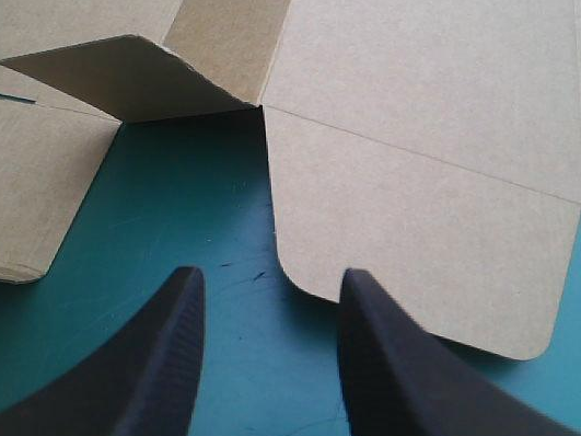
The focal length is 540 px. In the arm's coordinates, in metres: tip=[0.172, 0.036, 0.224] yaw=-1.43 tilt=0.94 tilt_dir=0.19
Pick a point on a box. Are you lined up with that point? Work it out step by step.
Box: at (419, 91)
Spot straight below the gripper: (285, 415)
Gap right in the image ≈ 0.080 m
Gap up in the image ≈ 0.172 m
Image right, in the arm's axes = (cos(yaw), sin(yaw)) = (cos(-1.43), sin(-1.43)) = (0.140, -0.990)
Image up, in the arm's axes = (-sin(yaw), cos(yaw)) = (0.990, 0.140)
Move = gap right * image right + gap up * image up = 0.080 * (0.140, -0.990) + 0.172 * (0.990, 0.140) = (0.181, -0.055) m
Target = tip + move = (0.172, 0.036) + (0.181, -0.055) = (0.353, -0.019) m
Length of the move = sqrt(0.181^2 + (-0.055)^2) = 0.189 m
Lined up (within 0.02 m)? 0.189 >= 0.02, so no
